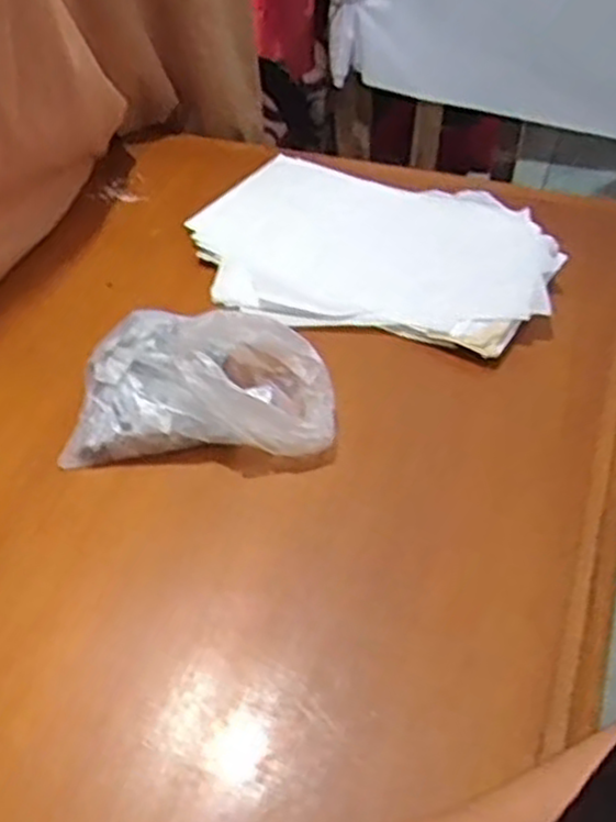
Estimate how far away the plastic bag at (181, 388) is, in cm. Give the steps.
Edges: (64, 447), (336, 433)
Physical size ≈ 28.8 cm
Size in pixels = √((336 - 64)² + (447 - 433)²) = 272 px
Focal length ≈ 830 px
Distance from the camera = focal length × physical size / size in pixels = 830 × 28.8 / 272 = 87.9 cm
